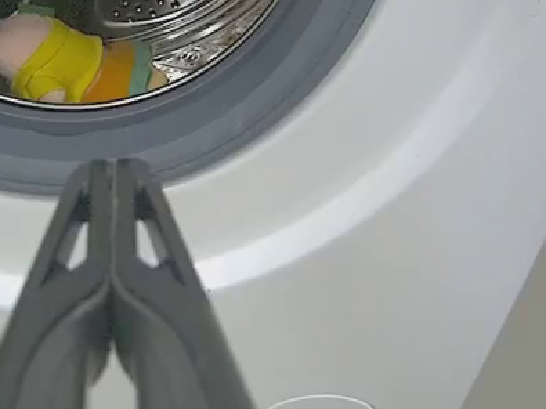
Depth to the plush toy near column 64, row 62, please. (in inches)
about 21.3 inches

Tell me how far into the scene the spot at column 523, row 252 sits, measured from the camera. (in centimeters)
about 47.5 centimeters

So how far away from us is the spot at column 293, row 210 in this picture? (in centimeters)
about 44.3 centimeters

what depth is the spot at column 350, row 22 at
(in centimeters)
about 37.0 centimeters

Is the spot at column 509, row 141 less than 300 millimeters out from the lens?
no

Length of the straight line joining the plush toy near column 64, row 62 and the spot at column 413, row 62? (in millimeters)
about 293 millimeters

